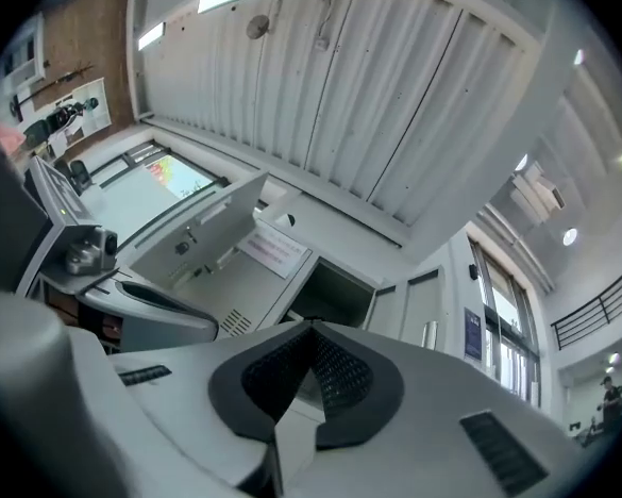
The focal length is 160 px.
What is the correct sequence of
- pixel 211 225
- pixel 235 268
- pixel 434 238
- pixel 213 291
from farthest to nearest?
1. pixel 434 238
2. pixel 235 268
3. pixel 213 291
4. pixel 211 225

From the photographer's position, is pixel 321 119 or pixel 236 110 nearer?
pixel 321 119

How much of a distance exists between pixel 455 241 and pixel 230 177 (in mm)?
3026

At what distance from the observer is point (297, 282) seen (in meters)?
0.51

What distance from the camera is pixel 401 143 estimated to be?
3.199 feet

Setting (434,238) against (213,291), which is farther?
(434,238)

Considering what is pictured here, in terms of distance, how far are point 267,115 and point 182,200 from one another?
126.0 centimetres

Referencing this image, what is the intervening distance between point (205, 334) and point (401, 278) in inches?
53.21

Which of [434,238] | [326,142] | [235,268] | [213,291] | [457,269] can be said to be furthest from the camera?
[457,269]

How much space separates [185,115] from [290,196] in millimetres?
2507

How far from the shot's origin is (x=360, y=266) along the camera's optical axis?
116.7 cm

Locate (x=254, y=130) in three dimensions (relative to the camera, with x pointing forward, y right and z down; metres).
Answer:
(1.465, -0.627, -1.300)

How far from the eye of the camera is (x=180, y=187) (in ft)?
5.37

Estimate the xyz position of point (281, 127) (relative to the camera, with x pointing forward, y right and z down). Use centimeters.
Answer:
(134.0, -29.9, -120.4)

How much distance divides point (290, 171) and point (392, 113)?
3.364 feet

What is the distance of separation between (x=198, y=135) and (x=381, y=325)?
278.1cm

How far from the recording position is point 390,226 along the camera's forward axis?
1357 mm

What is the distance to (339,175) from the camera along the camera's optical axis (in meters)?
1.43

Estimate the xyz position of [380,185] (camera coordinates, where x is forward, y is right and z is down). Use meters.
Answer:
(1.290, 0.610, -0.555)

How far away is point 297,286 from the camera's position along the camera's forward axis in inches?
19.62

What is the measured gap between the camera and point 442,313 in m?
0.27

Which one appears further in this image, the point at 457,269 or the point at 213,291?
the point at 457,269

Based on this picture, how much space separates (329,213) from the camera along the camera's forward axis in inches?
56.34
